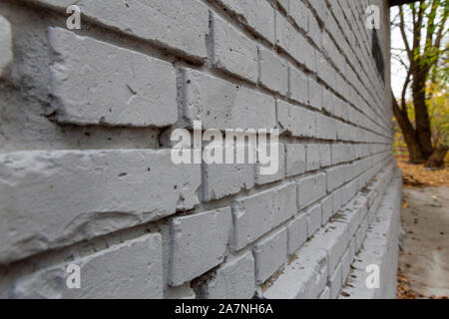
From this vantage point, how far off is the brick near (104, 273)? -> 29.8 cm.
